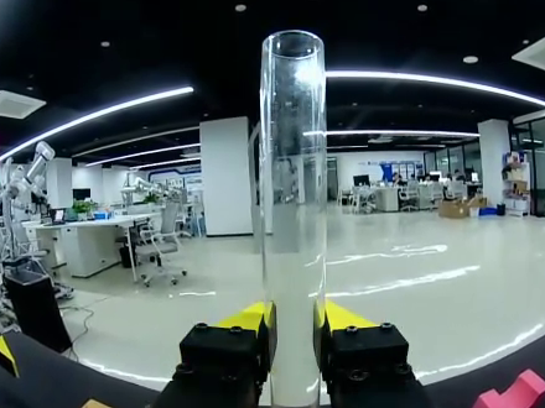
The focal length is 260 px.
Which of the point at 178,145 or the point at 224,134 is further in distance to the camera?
the point at 178,145

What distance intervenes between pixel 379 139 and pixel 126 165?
5773 millimetres

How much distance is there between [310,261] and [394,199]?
19.104ft

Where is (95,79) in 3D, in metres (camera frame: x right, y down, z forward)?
(-2.508, -1.710, 2.725)

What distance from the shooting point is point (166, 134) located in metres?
5.176

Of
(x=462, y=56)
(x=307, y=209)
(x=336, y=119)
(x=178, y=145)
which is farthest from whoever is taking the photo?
(x=178, y=145)

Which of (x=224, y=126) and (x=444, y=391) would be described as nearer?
(x=444, y=391)

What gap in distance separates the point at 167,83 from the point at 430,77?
3.925 m

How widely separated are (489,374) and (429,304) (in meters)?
1.964

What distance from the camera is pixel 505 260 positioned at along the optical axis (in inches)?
84.91

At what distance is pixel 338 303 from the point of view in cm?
202.8

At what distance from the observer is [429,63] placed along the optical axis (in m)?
2.911

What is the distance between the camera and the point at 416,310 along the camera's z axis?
5.586 ft

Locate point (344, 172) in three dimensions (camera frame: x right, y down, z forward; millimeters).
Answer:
(1496, -664, 5284)

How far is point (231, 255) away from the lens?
12.299 ft

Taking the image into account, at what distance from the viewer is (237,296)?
7.756ft

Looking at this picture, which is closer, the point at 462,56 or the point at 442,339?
the point at 442,339

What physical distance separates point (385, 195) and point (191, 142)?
434.1 centimetres

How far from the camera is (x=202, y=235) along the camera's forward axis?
515.2 centimetres

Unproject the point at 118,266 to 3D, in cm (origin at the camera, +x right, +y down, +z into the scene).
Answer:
(-226.4, 88.0, 326.0)

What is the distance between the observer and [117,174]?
5553mm

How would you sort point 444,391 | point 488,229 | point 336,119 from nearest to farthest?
point 444,391
point 488,229
point 336,119

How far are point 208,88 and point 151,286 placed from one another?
9.609 feet
